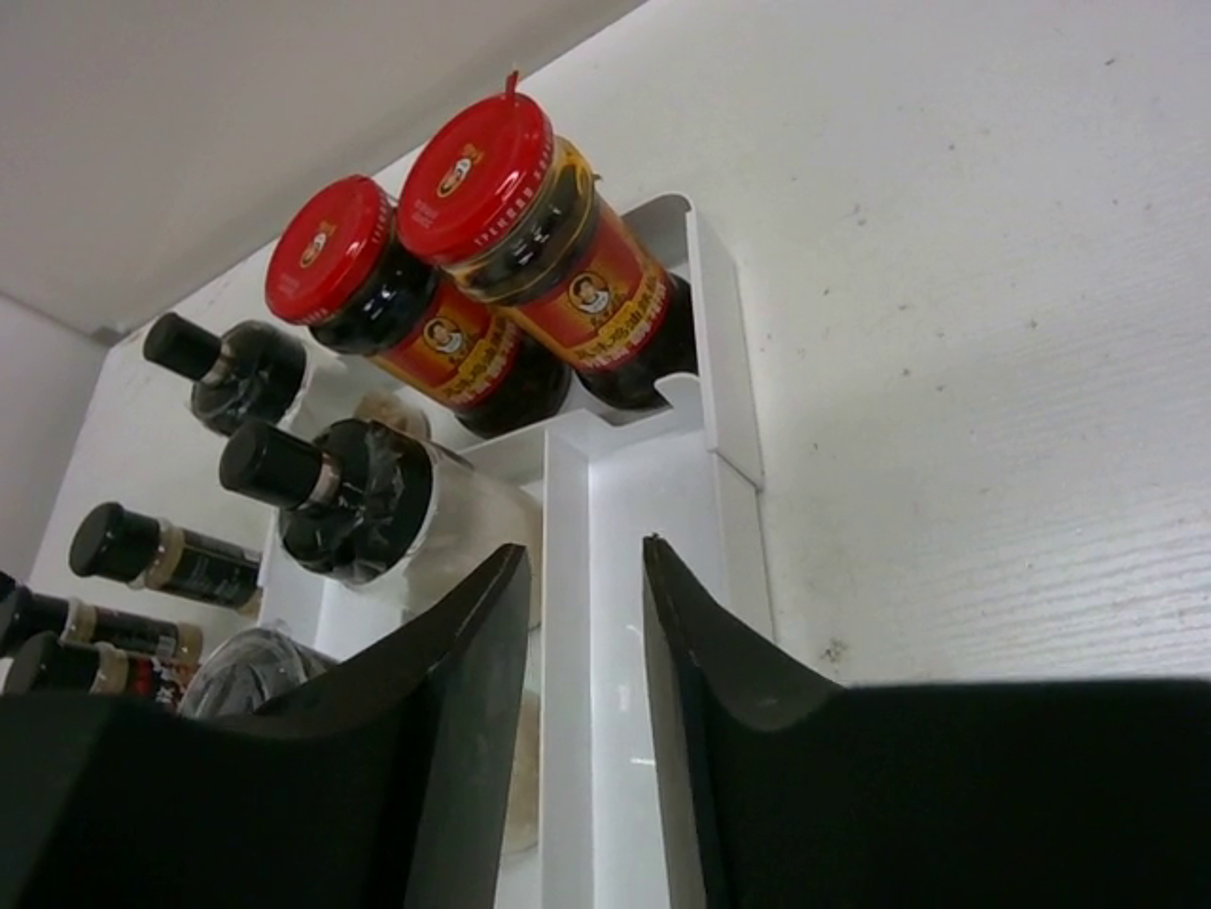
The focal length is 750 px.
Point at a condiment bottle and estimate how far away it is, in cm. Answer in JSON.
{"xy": [120, 544], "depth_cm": 38.0}
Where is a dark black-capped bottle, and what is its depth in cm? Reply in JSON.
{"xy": [48, 663], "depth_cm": 36.0}
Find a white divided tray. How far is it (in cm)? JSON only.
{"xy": [674, 472], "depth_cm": 32.0}
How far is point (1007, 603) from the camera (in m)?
0.235
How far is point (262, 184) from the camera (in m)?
0.649
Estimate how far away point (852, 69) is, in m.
0.359
